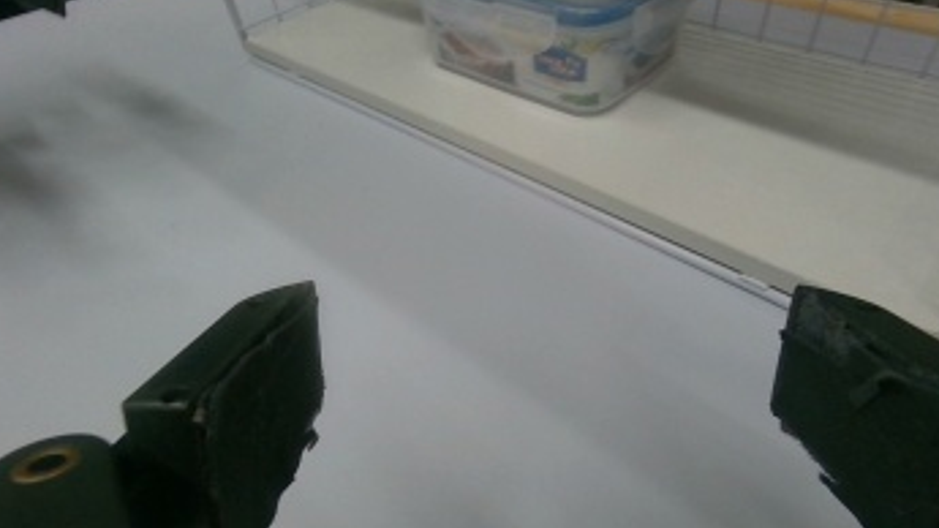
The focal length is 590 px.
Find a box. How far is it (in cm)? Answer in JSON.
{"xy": [559, 31], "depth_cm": 24.2}
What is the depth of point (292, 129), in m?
0.315
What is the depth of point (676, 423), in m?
0.176
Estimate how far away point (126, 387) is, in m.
0.201
